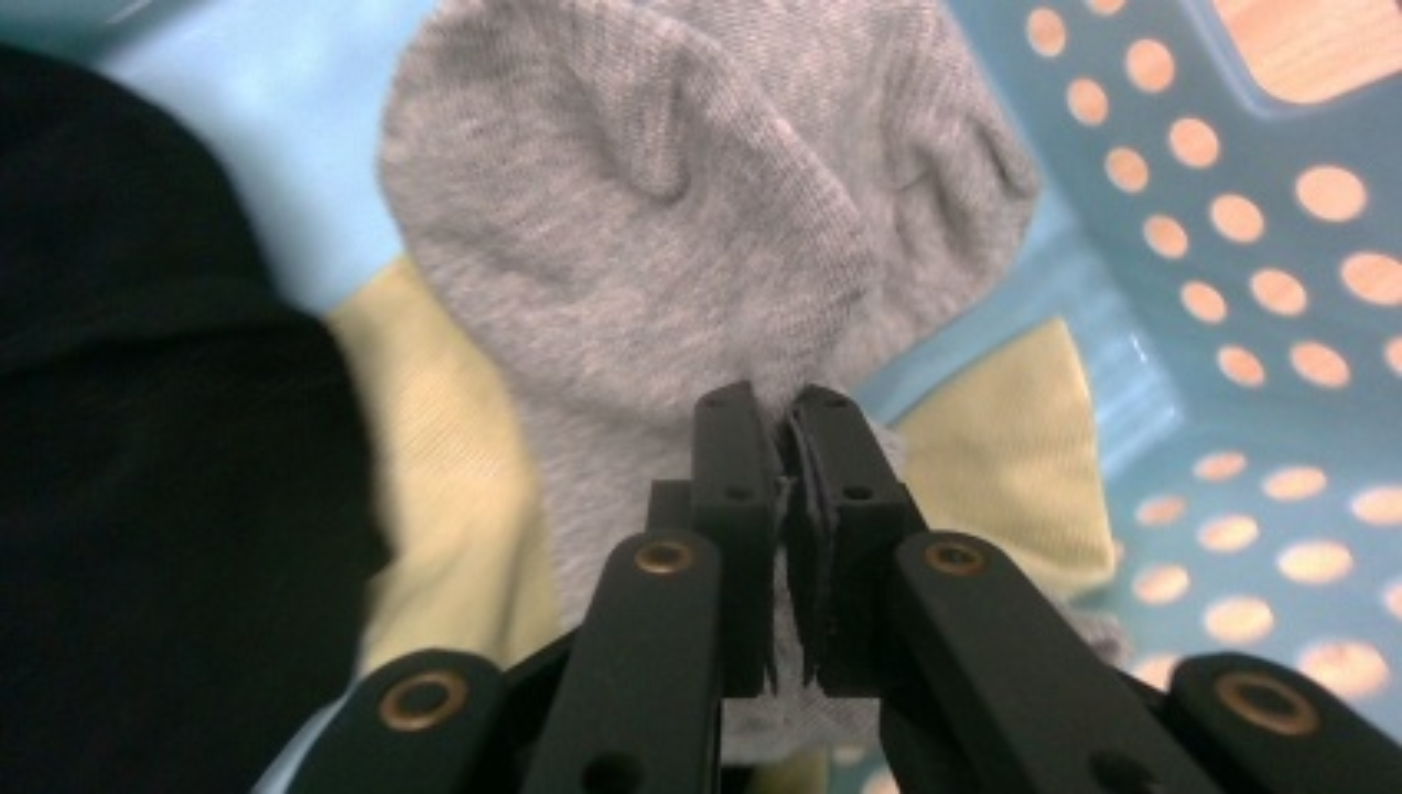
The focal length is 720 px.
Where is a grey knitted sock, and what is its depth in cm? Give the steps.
Location: (696, 249)
Opposite edges: (468, 330), (992, 109)
Apparent size = sqrt((992 - 468)^2 + (330 - 109)^2) = 569 px
True size: about 8.6 cm
Distance from the camera = focal length * true size / apparent size = 720 * 8.6 / 569 = 10.9 cm
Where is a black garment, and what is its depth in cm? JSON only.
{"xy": [150, 448], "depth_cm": 11.2}
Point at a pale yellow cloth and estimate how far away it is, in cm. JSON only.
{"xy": [448, 481], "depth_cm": 13.8}
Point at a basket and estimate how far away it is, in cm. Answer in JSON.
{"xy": [1241, 213], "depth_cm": 12.1}
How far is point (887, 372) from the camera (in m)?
0.152
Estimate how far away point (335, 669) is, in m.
0.137
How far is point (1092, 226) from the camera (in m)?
0.152
